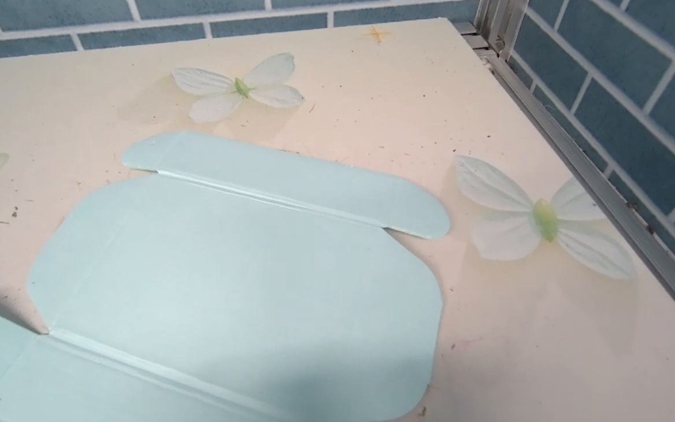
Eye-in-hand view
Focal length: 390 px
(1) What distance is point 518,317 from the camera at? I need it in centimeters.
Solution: roughly 19.4 cm
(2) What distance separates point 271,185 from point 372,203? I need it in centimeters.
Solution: roughly 6.2 cm
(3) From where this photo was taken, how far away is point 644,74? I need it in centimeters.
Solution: roughly 29.6 cm
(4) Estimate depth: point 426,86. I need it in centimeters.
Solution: roughly 33.4 cm
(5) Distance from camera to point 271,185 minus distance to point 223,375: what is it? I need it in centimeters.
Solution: roughly 7.0 cm
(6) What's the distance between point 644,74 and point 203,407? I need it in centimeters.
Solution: roughly 35.1 cm
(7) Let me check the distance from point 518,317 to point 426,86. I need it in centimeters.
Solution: roughly 20.1 cm
